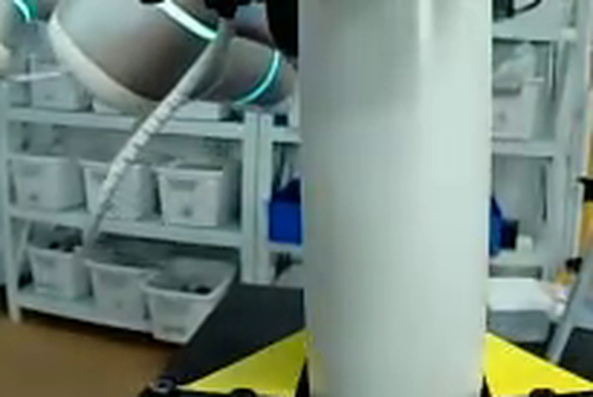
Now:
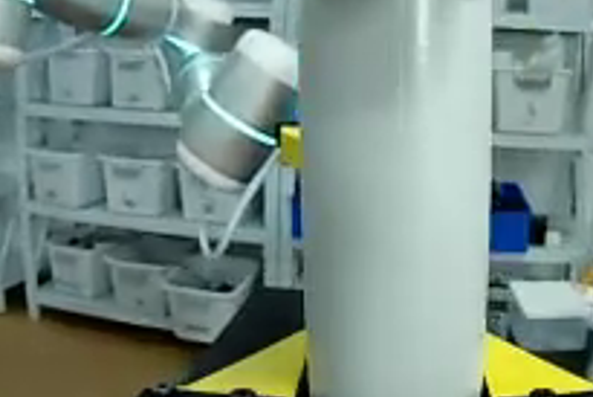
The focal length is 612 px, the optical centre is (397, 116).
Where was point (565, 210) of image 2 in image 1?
[536, 214]
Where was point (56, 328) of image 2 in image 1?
[36, 330]
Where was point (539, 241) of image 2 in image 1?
[510, 245]
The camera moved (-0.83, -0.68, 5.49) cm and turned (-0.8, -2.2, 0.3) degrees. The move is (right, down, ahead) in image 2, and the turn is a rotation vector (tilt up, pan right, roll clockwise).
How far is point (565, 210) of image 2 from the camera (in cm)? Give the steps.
In image 1: (536, 214)
Lens distortion: too large to triangulate
Depth ≈ 264.9 cm
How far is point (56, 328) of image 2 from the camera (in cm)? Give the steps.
In image 1: (36, 330)
Lens distortion: too large to triangulate
Depth ≈ 222.4 cm
